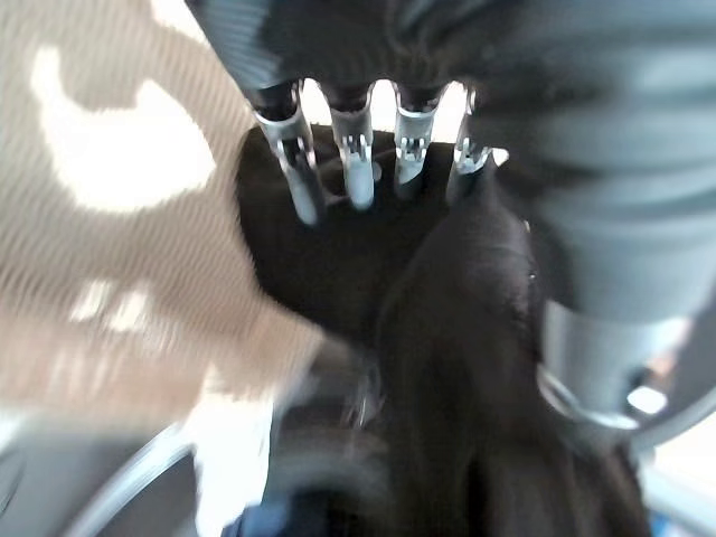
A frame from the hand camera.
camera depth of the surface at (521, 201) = 6 centimetres
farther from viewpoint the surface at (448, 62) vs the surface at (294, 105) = the surface at (294, 105)
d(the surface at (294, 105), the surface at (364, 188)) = 5 centimetres
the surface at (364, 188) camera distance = 15 centimetres
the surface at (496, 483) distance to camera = 9 centimetres
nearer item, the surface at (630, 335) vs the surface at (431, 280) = the surface at (630, 335)
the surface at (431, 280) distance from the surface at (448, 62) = 7 centimetres
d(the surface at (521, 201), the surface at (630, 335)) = 3 centimetres
